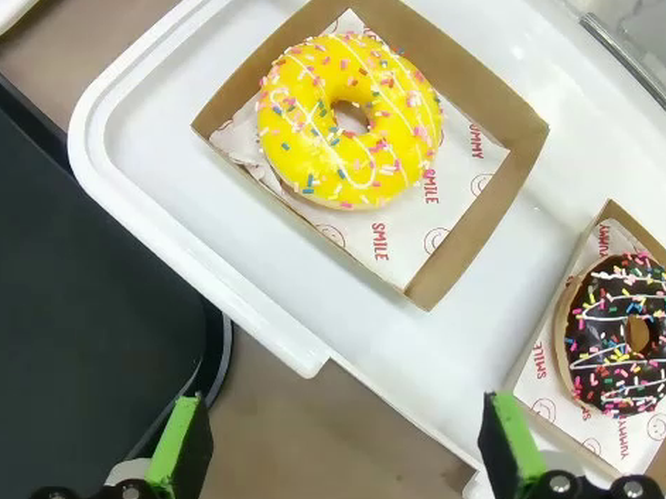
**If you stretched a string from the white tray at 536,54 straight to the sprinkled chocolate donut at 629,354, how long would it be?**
Close to 6.7 in.

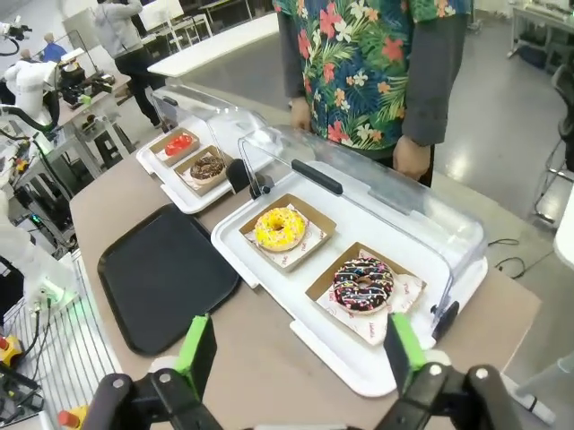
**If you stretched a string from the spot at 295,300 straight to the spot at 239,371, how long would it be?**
Close to 5.7 in.

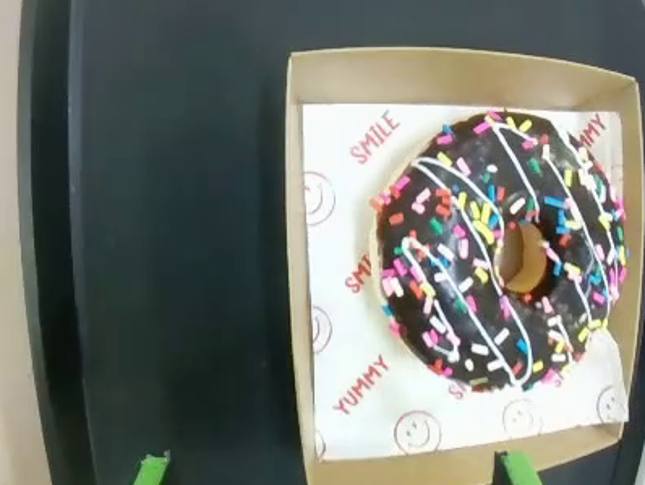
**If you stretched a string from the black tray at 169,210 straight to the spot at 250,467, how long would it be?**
Close to 3.7 in.

